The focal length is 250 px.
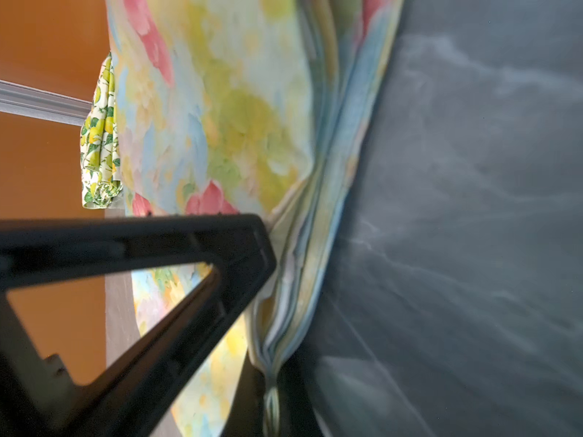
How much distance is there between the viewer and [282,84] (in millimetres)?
64

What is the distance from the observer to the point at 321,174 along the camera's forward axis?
0.243 feet

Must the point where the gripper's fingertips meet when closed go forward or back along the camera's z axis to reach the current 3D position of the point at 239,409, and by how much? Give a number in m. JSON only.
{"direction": "back", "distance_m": 0.032}

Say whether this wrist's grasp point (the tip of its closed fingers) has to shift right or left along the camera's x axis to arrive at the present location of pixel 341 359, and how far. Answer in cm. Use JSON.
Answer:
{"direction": "right", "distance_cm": 2.5}

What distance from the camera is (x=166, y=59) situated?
92mm

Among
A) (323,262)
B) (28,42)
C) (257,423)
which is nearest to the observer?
(257,423)

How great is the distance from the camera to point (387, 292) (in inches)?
2.83

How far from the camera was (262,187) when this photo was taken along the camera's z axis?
77mm

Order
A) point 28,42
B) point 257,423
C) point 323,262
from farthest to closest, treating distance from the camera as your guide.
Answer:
point 28,42, point 323,262, point 257,423

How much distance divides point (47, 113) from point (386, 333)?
0.739 metres

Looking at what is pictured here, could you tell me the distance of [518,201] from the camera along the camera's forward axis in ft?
0.173

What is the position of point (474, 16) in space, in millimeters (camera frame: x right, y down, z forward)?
(40, -42, 56)

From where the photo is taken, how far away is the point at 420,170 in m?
0.064

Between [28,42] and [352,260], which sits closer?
[352,260]

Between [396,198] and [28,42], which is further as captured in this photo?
[28,42]

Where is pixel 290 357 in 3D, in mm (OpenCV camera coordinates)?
(-1, 43, 84)

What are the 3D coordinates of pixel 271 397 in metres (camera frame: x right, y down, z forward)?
(-0.007, 0.055, 0.082)

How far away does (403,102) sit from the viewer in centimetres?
6.6

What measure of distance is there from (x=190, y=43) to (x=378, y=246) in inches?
3.37

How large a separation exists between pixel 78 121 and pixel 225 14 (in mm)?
683

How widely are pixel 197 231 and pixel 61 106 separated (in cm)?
70.2

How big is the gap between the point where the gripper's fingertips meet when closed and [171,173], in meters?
0.083

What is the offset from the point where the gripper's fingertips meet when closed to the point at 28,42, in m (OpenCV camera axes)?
(-0.421, -0.318, 0.264)

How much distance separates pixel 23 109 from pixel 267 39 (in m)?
0.706

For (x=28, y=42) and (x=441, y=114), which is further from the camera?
(x=28, y=42)

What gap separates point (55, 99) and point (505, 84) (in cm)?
73.7

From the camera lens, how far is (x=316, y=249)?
80mm
